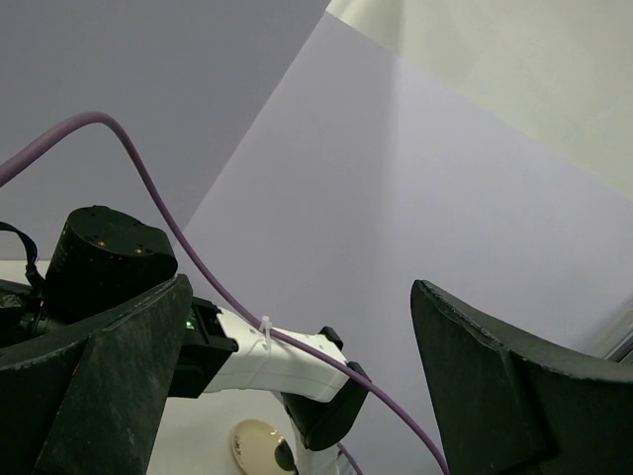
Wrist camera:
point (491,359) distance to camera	81 mm.
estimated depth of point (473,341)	90 mm.
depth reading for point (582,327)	787 mm.
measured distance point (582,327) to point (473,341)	878 mm.
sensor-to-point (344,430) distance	475 mm.
